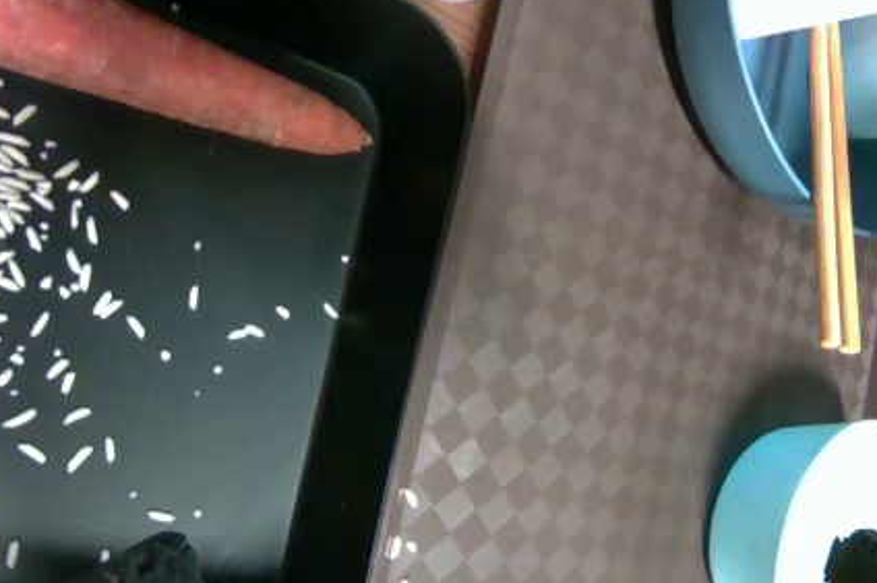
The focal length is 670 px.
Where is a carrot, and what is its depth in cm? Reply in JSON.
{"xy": [17, 15], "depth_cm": 14.2}
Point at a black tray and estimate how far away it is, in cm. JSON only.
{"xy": [265, 451], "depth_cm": 19.5}
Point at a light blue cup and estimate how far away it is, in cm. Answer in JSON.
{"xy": [822, 482], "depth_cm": 27.5}
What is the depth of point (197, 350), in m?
0.184
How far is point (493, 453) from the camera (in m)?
0.240
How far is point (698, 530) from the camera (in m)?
0.303
